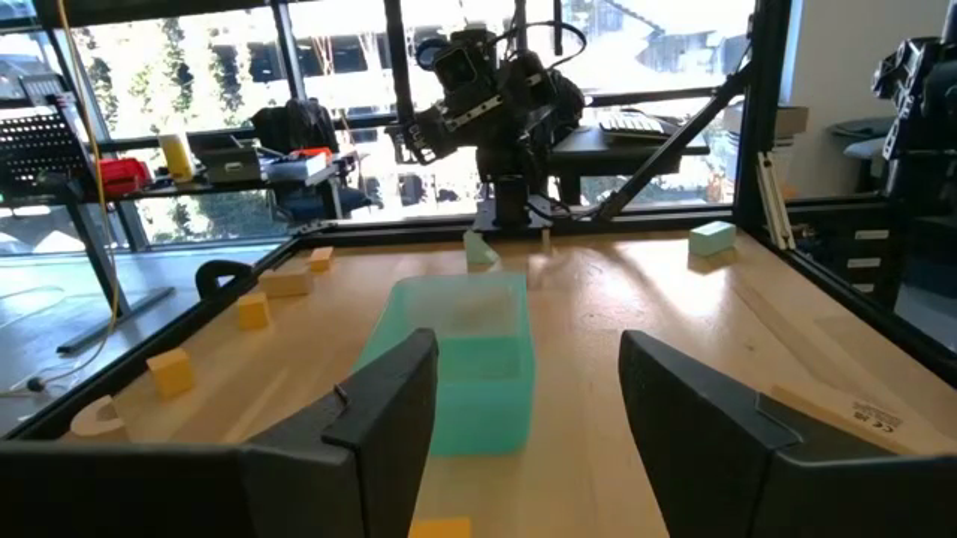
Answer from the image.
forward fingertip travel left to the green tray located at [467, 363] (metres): 0.305
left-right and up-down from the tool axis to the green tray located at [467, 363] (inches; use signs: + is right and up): -1.0, -7.1
